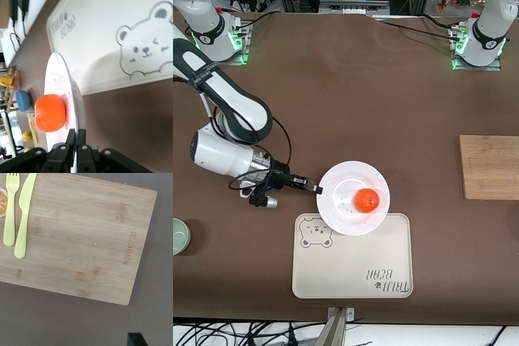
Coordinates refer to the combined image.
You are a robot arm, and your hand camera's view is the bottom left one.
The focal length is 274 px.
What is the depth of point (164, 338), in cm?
58.3
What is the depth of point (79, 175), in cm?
50.7
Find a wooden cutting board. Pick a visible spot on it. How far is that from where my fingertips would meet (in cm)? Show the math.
Where the fingertips would meet: at (47, 338), depth ≈ 16.4 cm
Wooden cutting board: at (65, 239), depth ≈ 53.4 cm
Ahead = object depth - fingertip depth = 53.4 - 16.4 = 37.0 cm
Right of the fingertips ≈ 1.1 cm
Down from the fingertips ≈ -5.5 cm
Distance = √(ahead² + right² + down²) = √(37.0² + 1.1² + (-5.5)²) = 37.4 cm
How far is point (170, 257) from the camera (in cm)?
54.5
